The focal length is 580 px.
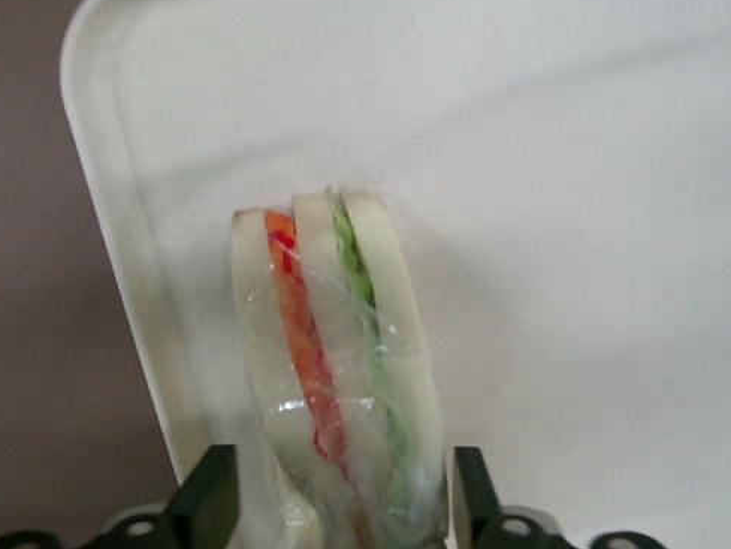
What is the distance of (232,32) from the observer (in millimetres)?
183

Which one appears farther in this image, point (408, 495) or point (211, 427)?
point (211, 427)

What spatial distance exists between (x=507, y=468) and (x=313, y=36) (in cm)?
16.2

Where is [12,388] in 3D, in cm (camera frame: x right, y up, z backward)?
(-13.2, -4.3, -22.2)

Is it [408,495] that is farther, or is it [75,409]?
[75,409]

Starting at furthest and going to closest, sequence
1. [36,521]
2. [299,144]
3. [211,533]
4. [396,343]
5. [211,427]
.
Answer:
[36,521]
[211,427]
[299,144]
[396,343]
[211,533]

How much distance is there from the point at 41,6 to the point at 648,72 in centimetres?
19.3

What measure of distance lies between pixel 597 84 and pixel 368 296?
0.099 meters

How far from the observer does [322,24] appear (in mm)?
181

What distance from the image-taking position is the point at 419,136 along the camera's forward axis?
0.609 ft

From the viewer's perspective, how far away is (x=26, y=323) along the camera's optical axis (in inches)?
8.48

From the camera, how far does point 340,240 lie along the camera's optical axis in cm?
16.5

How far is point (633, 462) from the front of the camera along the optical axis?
204 mm

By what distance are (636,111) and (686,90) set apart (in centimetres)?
1.6

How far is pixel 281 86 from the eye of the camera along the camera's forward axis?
18.6 cm

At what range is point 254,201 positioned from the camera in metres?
0.193

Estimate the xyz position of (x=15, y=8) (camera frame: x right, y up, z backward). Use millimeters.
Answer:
(-112, 85, -191)

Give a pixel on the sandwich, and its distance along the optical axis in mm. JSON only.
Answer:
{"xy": [340, 412], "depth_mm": 149}
